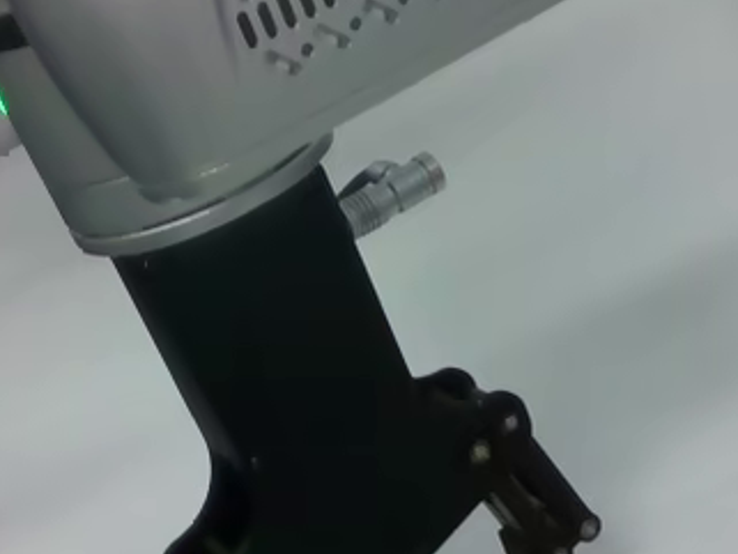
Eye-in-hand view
| farther one between pixel (47, 479) and pixel (649, 408) | pixel (47, 479) |
| pixel (458, 12) camera depth (cm) | 22.9 |
| farther from viewpoint pixel (479, 21) vs pixel (619, 118) | pixel (619, 118) |
| estimated depth of pixel (658, 506) (cm) | 38.7 |
| range to pixel (640, 437) (cm) | 41.1 |
| distance between pixel (658, 506) and pixel (47, 479) (cm) | 23.9 |
